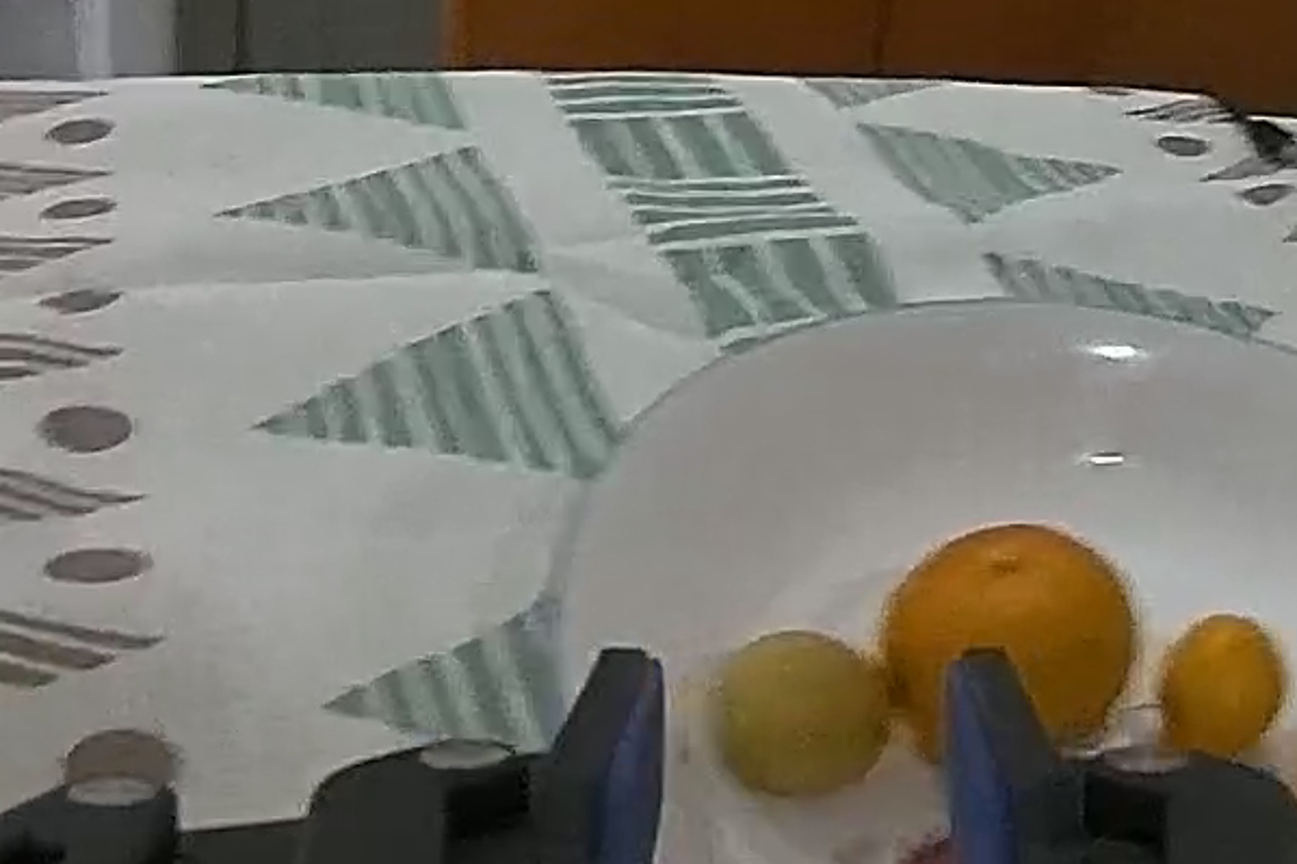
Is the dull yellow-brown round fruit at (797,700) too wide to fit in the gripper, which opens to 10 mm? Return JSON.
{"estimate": true}
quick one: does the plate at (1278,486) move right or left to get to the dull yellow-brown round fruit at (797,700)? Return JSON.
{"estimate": "left"}
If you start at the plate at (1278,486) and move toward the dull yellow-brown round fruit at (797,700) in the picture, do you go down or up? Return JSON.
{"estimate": "down"}
